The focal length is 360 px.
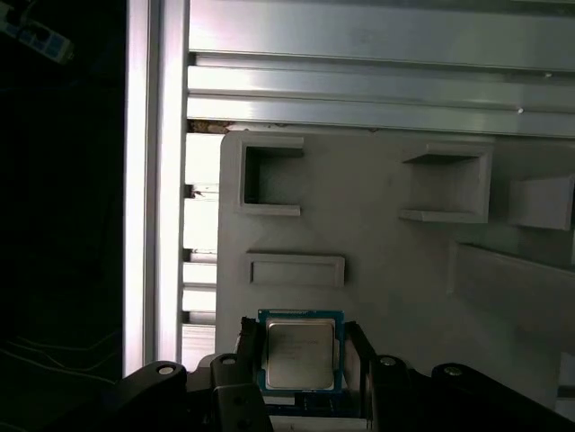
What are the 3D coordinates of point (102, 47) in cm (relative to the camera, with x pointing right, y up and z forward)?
(-52.6, 50.4, 101.3)

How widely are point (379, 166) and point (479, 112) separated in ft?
0.24

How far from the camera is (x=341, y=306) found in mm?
218

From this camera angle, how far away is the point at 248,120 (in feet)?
0.71

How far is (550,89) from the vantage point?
8.50 inches

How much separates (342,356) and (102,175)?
1.07 meters

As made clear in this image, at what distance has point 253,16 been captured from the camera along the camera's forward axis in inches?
8.37

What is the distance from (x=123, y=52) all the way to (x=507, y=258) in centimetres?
114.3

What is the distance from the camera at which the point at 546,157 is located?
0.21m

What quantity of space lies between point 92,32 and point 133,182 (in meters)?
1.05

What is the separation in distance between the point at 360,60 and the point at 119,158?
0.99 metres

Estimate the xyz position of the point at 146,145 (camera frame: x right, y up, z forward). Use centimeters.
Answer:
(-8.5, 4.7, 21.7)

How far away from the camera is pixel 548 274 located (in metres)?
0.14

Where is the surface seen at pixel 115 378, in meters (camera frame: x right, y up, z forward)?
(-0.529, -0.483, 1.095)

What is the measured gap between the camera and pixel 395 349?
22.0 cm

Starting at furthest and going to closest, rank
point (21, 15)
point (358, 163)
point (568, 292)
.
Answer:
point (21, 15) > point (358, 163) > point (568, 292)

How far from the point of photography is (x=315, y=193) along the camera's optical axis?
0.21m

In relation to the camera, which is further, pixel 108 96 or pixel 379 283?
pixel 108 96

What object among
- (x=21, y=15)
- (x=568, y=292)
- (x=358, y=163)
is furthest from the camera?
(x=21, y=15)

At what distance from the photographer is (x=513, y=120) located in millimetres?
217

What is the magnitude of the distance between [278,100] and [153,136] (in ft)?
0.26

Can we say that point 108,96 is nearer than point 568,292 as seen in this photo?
No
